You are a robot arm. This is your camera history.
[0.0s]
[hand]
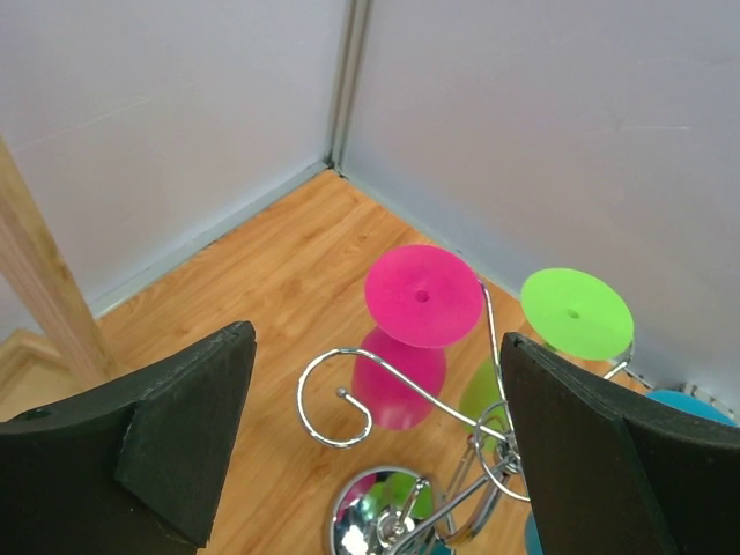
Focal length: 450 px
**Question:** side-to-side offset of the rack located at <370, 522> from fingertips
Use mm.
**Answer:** Left by 7 millimetres

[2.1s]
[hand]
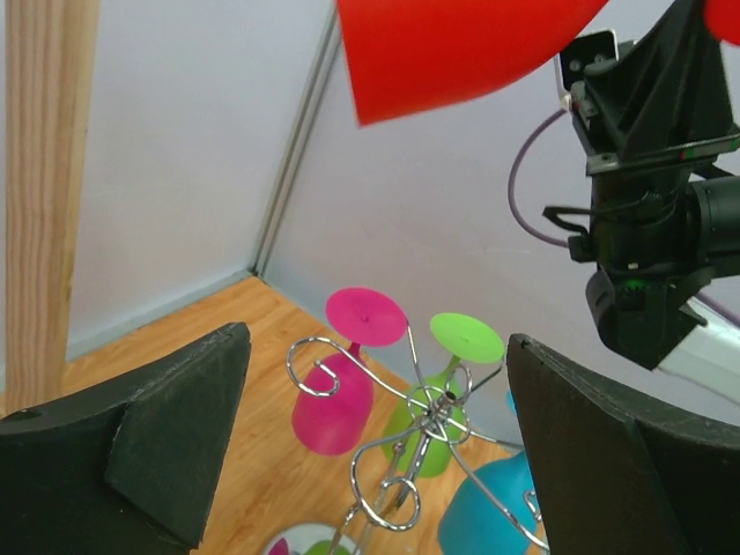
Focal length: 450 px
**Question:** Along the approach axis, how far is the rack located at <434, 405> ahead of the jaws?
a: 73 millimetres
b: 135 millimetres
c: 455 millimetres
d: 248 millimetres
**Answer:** a

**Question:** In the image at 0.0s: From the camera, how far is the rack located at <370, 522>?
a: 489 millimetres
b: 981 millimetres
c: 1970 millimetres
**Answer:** a

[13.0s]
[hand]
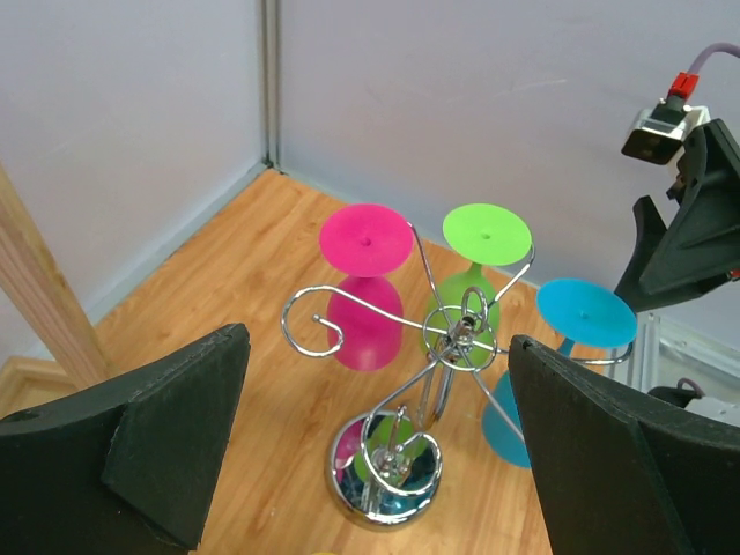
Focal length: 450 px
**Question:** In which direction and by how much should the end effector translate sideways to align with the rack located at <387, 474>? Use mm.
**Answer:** Right by 12 millimetres

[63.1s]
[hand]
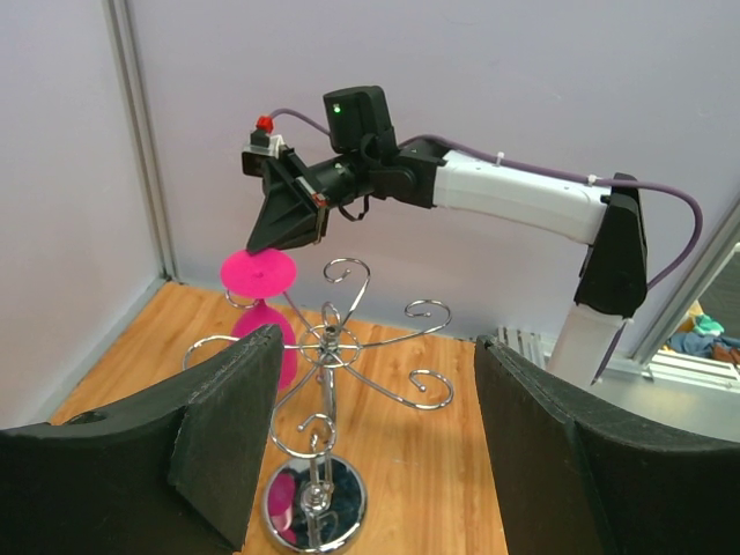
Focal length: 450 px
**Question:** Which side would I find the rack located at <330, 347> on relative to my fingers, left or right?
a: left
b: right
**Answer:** a

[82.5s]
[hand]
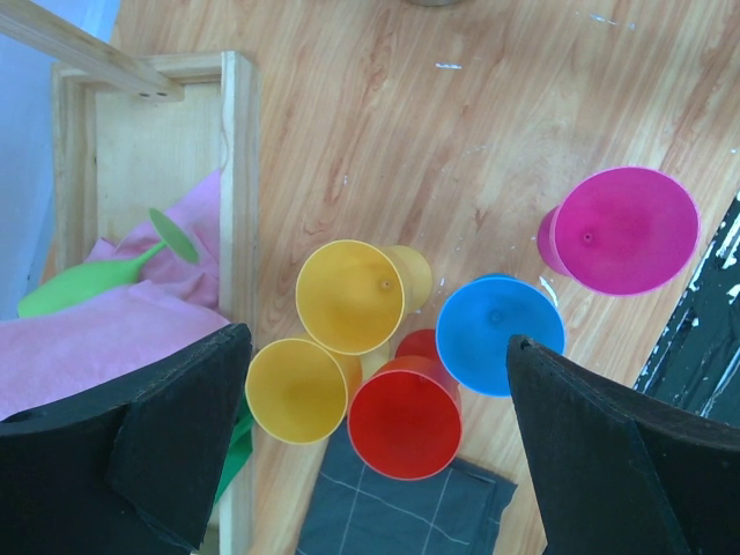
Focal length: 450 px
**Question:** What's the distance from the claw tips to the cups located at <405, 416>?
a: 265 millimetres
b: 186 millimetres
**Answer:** a

